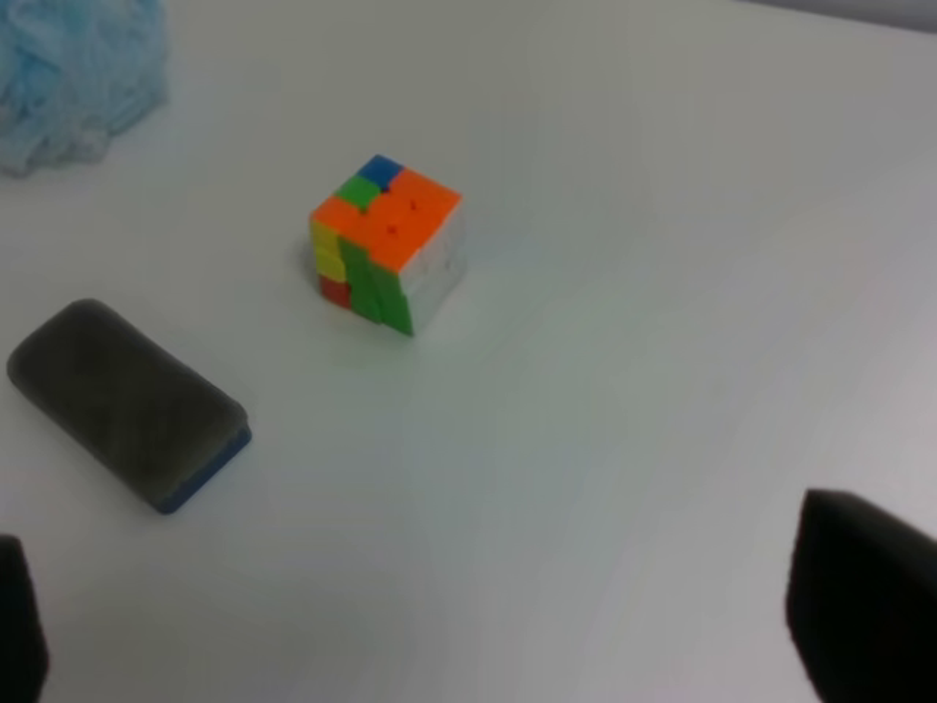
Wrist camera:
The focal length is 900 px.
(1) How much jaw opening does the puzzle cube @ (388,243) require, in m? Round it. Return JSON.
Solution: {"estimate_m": 0.08}
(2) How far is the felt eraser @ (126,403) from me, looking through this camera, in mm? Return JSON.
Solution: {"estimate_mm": 415}
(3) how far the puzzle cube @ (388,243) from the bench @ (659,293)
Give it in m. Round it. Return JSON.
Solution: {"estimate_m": 0.15}
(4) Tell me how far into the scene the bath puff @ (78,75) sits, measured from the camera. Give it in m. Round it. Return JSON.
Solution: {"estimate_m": 0.50}
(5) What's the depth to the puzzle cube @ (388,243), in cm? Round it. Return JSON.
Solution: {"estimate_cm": 42}
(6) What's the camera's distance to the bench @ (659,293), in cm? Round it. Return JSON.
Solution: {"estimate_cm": 47}
